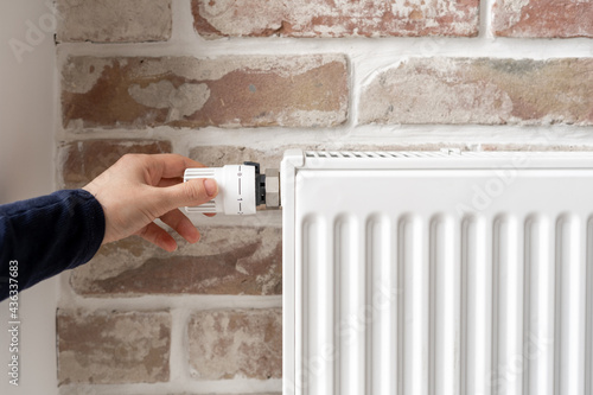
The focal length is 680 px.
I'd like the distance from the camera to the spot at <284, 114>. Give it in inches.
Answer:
24.4
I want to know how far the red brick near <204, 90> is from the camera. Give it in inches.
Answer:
24.3
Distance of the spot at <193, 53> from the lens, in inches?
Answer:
24.3
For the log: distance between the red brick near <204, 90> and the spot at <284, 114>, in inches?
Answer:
3.0
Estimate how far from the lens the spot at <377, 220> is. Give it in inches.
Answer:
18.8
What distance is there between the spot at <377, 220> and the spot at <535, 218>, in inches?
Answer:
4.4
